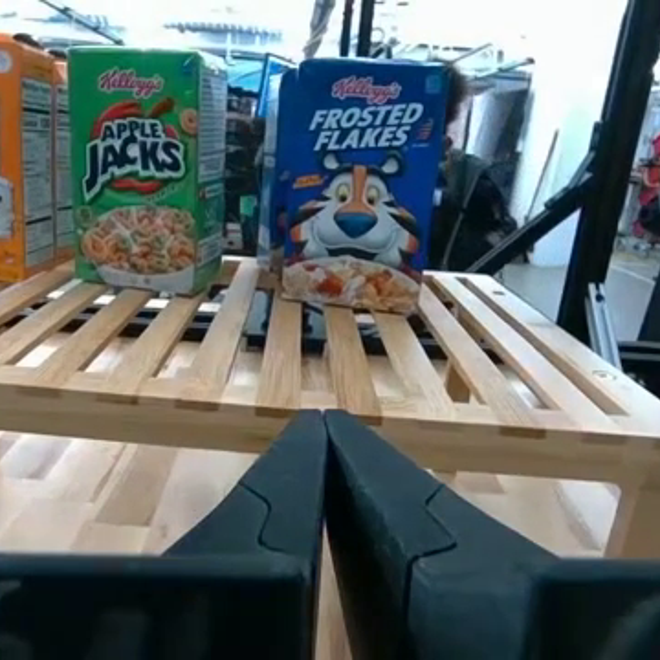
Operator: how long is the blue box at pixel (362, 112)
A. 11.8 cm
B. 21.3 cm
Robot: A
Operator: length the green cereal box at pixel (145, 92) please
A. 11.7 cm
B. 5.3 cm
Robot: A
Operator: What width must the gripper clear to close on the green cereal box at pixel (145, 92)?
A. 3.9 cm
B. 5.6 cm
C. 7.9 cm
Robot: C
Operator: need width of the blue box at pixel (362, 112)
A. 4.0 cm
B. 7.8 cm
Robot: B
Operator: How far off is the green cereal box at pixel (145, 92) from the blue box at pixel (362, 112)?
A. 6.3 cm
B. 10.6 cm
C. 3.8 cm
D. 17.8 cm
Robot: B
